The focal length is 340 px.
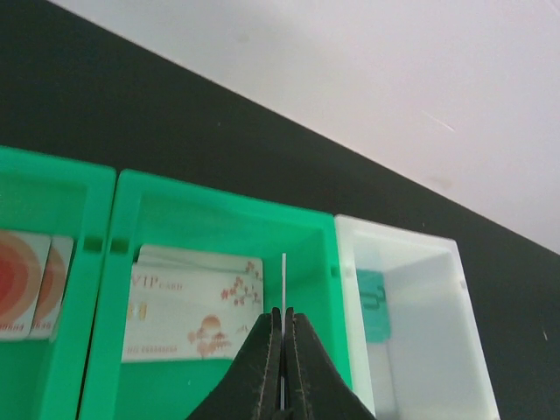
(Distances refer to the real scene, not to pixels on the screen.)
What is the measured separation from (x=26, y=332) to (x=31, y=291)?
20mm

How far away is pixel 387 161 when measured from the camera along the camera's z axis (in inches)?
14.96

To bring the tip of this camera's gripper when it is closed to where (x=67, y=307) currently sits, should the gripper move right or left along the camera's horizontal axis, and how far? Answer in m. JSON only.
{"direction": "left", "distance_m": 0.077}

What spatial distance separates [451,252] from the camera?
0.842 feet

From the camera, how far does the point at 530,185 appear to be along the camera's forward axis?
0.397 metres

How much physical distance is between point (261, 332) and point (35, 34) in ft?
0.897

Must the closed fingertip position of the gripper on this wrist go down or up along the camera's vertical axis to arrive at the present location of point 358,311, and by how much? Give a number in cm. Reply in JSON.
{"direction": "down", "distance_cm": 2.1}

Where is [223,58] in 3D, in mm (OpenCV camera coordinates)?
(-47, -128, 283)

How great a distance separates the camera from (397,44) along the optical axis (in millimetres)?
260

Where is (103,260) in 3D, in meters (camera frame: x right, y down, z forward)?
(-0.069, 0.019, 0.133)

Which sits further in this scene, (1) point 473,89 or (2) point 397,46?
(1) point 473,89

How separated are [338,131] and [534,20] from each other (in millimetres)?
170

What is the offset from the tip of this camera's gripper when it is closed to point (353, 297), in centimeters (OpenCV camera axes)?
(4.0, 1.4, 9.5)

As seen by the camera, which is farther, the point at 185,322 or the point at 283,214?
the point at 185,322

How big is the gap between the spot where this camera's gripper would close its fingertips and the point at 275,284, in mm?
140

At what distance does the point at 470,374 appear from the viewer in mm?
230

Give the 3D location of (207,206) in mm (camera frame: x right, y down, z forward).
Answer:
(-35, -3, 166)

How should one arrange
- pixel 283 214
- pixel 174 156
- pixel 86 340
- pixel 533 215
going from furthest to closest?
pixel 533 215, pixel 174 156, pixel 283 214, pixel 86 340

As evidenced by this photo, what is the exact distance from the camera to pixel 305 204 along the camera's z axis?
305 millimetres

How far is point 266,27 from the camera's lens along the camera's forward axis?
10.14 inches

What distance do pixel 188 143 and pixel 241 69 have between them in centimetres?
8.2

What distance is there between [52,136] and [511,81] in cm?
34.6

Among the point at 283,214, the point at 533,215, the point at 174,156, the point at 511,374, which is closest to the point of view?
the point at 283,214

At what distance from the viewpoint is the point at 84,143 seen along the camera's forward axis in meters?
0.225

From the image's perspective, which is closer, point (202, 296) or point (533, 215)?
point (202, 296)

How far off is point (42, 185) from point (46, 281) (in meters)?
0.070

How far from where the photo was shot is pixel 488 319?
1.260 ft
